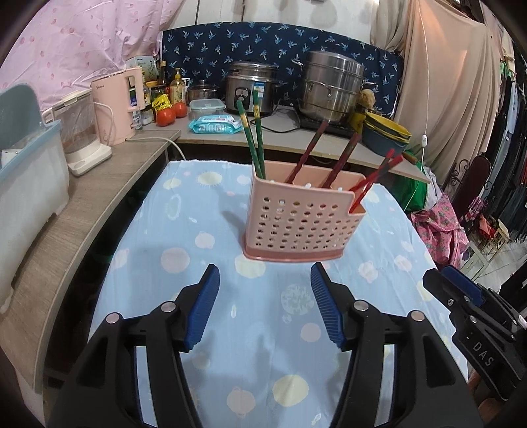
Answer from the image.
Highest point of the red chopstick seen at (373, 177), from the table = 8 in
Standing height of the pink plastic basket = 6 in
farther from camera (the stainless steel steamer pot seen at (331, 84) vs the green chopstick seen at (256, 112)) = the stainless steel steamer pot
